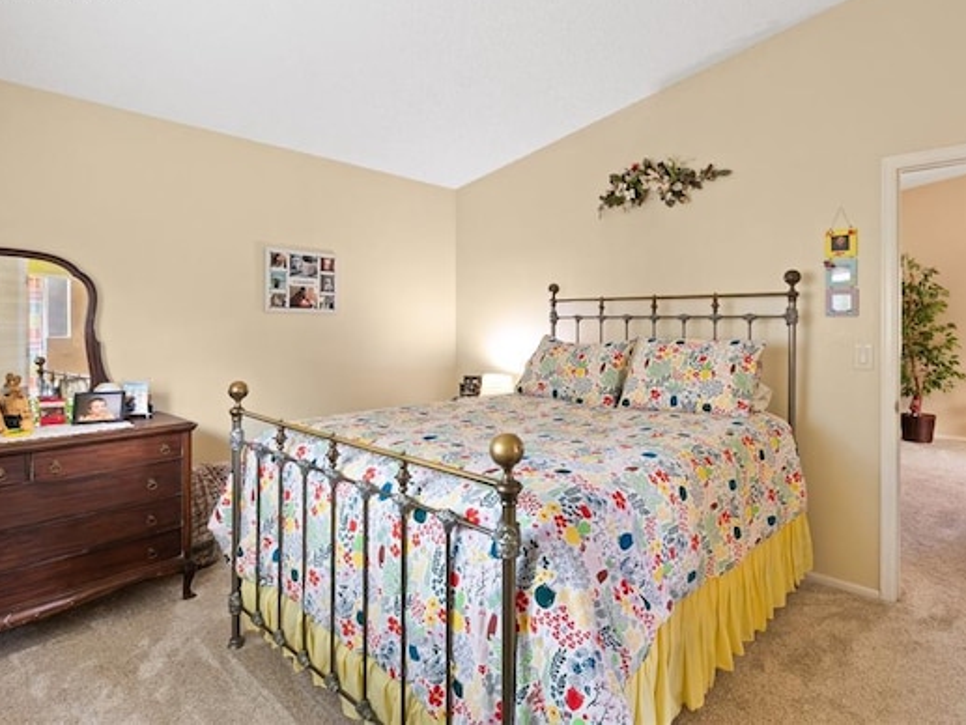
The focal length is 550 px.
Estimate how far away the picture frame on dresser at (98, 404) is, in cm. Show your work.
Endpoints: (72, 407), (125, 406)
Physical size ≈ 24.1 cm
Apparent size = sqrt((125 - 72)^2 + (407 - 406)^2) = 53 px
Depth = focal length * physical size / apparent size = 550 * 24.1 / 53 = 250.1 cm
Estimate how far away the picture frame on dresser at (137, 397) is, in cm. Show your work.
Endpoints: (137, 381), (137, 417)
Physical size ≈ 18.1 cm
Apparent size = 417 - 381 = 36 px
Depth = focal length * physical size / apparent size = 550 * 18.1 / 36 = 276.5 cm
